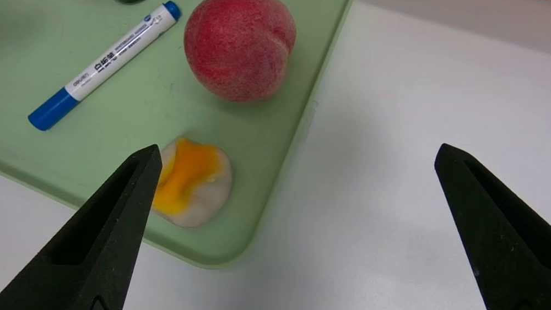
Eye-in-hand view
Seen from the camera, the spot at <519, 258> lies at a depth of 2.9 inches.
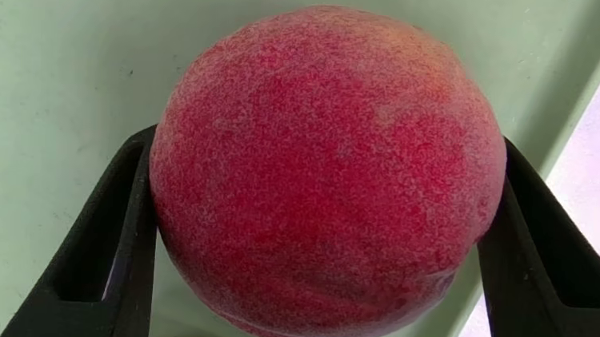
Seen from the camera, the spot at <282, 271> lies at a depth of 3.3 inches.
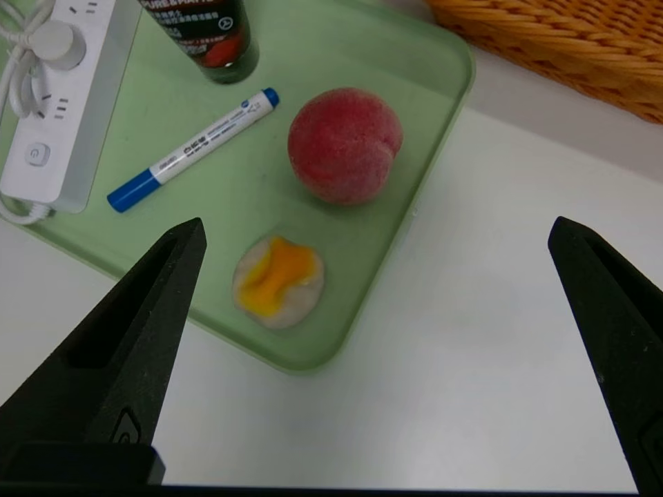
Seen from the camera, the spot at <175, 435> lies at a depth of 12.2 inches.
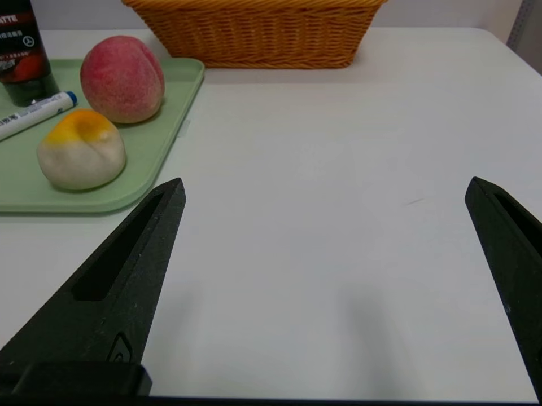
Seen from the camera, the spot at <53, 146> lies at a depth of 10.2 inches.
